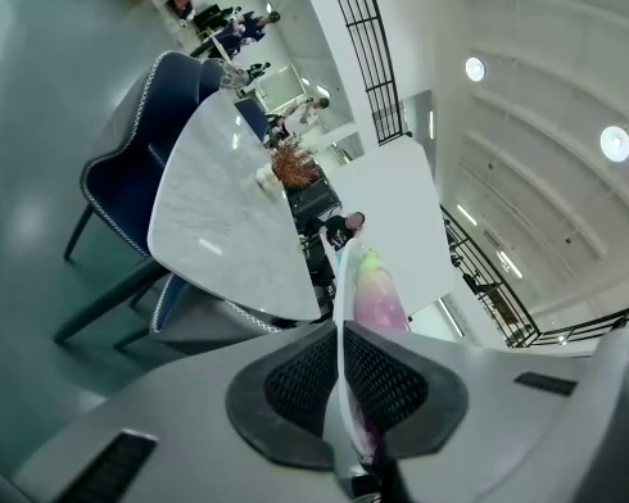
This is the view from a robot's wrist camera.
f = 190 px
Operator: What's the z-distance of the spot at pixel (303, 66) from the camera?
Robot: 4.19 m.
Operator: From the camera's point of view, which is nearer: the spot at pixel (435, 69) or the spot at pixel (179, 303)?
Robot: The spot at pixel (179, 303).
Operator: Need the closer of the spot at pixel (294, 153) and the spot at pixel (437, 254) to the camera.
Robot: The spot at pixel (294, 153).
